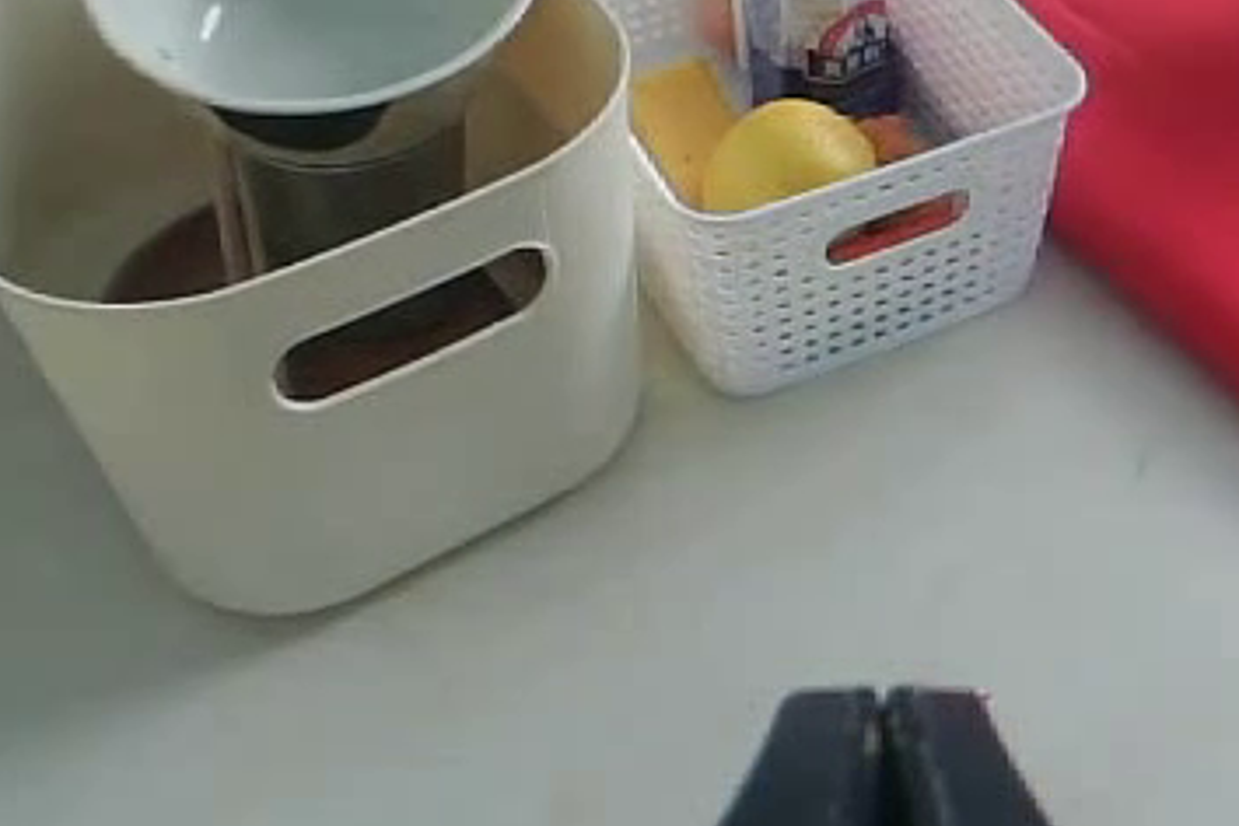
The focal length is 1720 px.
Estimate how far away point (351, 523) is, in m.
0.490
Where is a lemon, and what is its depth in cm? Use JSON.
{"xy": [782, 152], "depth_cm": 58.2}
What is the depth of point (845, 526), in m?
0.540
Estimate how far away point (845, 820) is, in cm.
9.5
